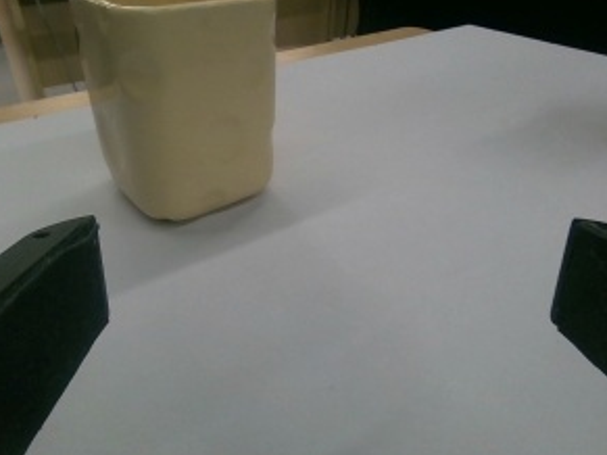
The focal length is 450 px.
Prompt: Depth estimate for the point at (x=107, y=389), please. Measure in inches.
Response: Roughly 6.5 inches.

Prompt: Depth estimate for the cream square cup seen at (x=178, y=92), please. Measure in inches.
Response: Roughly 7.9 inches.

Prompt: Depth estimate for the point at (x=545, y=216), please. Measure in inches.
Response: Roughly 10.8 inches.

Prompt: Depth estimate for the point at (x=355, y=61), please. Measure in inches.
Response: Roughly 20.2 inches.

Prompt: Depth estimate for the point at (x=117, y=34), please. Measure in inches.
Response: Roughly 7.3 inches.

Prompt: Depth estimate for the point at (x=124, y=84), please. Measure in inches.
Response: Roughly 7.8 inches.

